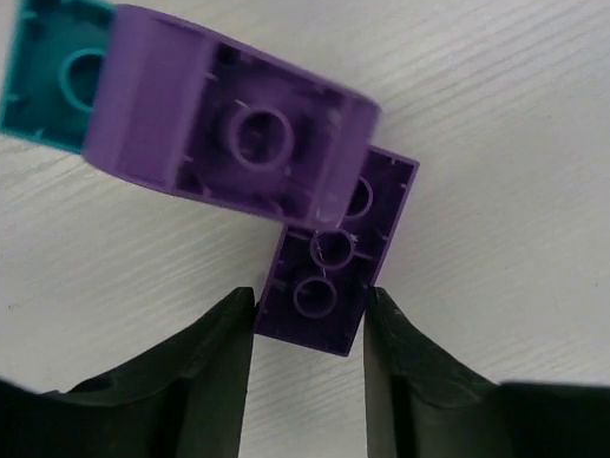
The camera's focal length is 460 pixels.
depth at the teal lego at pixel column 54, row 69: 9.4 centimeters
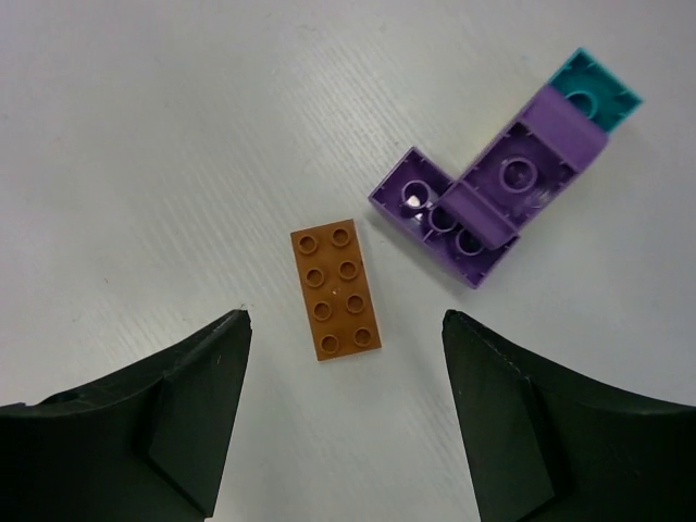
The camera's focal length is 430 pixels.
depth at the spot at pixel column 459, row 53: 21.5 centimeters
